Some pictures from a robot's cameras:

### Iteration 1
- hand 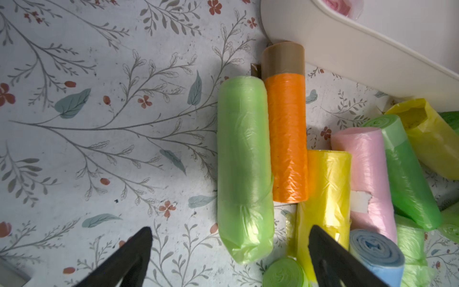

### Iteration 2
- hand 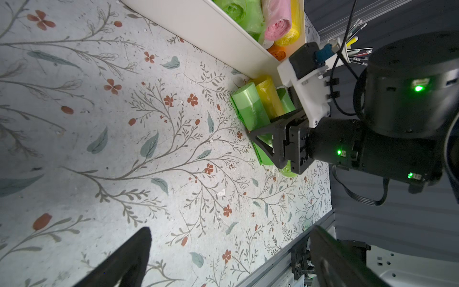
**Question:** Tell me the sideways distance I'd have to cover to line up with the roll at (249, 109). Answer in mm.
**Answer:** Right 34 millimetres.

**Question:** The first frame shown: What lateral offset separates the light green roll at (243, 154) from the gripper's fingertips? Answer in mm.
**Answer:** Right 12 millimetres.

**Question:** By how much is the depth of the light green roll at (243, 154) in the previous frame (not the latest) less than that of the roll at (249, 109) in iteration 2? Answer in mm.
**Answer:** 130 millimetres.

